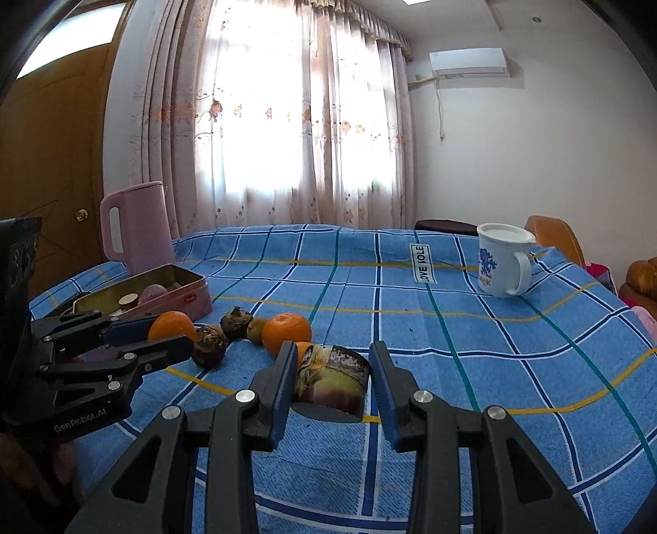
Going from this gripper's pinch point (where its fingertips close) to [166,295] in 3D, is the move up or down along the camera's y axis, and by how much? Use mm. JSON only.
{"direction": "up", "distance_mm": 22}

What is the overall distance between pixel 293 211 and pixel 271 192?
20.9cm

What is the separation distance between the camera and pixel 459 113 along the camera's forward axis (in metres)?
1.825

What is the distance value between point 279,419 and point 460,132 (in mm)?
2693

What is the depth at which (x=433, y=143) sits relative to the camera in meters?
2.132

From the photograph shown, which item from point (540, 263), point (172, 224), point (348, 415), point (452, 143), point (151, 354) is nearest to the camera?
point (348, 415)

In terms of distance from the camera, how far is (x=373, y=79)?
5.398 ft

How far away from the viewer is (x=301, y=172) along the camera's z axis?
144.5 centimetres

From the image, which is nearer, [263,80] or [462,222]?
[263,80]

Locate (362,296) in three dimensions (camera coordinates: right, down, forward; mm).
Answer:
(42, 19, 339)

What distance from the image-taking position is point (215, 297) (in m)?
0.352

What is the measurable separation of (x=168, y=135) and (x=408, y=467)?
1339mm

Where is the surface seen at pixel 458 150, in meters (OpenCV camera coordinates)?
(1.240, -1.292, 1.991)

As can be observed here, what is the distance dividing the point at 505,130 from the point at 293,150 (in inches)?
75.91

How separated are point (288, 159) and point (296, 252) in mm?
1124

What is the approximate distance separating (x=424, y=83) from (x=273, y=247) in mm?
2701

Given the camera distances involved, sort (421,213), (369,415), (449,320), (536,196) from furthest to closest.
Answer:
(421,213)
(536,196)
(449,320)
(369,415)

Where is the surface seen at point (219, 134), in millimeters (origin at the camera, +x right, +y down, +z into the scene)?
(-555, -737, 1006)

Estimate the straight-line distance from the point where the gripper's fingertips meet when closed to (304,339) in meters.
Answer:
0.093

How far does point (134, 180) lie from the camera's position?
0.771 meters

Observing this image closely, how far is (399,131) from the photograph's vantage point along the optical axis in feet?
6.584

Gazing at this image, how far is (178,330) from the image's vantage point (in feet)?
0.475

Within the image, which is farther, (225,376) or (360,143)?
(360,143)

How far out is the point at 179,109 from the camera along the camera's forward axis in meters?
0.829

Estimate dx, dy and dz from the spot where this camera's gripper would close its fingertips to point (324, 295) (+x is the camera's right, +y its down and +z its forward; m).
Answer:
(-0.011, -0.019, 0.221)

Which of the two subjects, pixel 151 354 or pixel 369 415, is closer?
pixel 151 354

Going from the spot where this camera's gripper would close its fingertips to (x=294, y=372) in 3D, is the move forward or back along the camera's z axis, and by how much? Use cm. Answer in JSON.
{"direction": "back", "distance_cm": 2.7}
